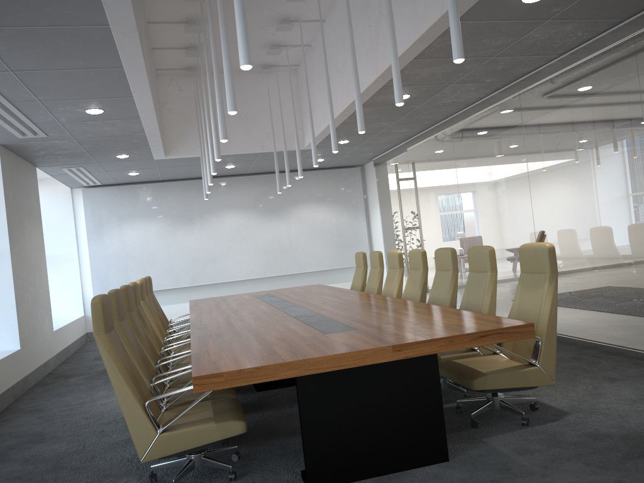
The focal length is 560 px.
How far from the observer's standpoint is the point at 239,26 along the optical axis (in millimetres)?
3140

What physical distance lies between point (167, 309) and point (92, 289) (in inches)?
67.2

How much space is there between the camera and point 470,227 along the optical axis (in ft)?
30.3

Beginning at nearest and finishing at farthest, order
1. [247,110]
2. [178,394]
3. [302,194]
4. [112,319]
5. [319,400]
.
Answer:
[319,400], [112,319], [178,394], [247,110], [302,194]

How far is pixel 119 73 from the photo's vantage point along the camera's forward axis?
5.54 metres

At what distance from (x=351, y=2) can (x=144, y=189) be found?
7474 mm

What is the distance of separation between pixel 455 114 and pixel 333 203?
5242mm

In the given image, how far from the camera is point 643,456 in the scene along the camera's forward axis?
3.60 m

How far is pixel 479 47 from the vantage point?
5.96m

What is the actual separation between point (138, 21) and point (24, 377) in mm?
5532

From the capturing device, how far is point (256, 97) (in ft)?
34.6

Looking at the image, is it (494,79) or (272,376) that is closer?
(272,376)

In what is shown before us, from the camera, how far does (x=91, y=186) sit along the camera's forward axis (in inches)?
502

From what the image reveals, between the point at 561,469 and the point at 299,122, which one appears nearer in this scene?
the point at 561,469

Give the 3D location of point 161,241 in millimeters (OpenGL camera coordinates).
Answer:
(-3713, -7, -12939)

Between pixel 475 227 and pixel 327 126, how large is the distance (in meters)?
2.91

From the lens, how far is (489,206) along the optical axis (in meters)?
8.57

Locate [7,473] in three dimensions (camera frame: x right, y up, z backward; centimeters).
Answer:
(-259, -191, -460)

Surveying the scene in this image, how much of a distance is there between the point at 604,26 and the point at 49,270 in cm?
1162

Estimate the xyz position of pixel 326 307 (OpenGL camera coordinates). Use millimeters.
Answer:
(45, -730, -6137)

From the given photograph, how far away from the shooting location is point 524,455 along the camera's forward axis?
3.83 m

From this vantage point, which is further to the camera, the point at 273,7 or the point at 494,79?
the point at 273,7

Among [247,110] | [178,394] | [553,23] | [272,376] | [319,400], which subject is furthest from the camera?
[247,110]
